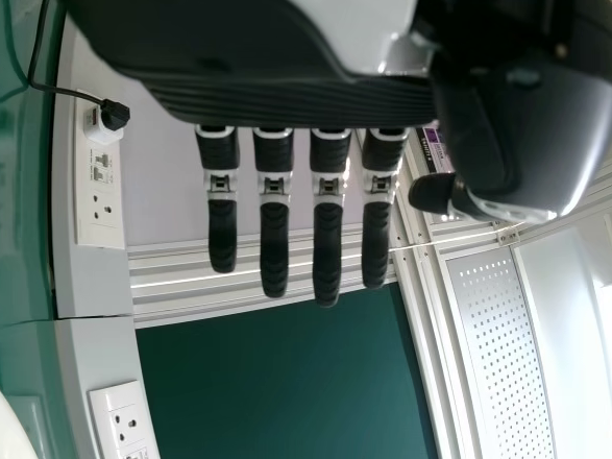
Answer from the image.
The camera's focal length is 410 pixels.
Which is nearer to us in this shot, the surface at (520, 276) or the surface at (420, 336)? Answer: The surface at (420, 336)
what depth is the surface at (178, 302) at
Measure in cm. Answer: About 49.6 cm
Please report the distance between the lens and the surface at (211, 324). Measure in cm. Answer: About 50.6 cm
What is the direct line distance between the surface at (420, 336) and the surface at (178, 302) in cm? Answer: About 37.6 cm
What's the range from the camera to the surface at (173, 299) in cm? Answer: About 49.3 cm
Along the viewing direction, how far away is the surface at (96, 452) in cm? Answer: About 32.7 cm
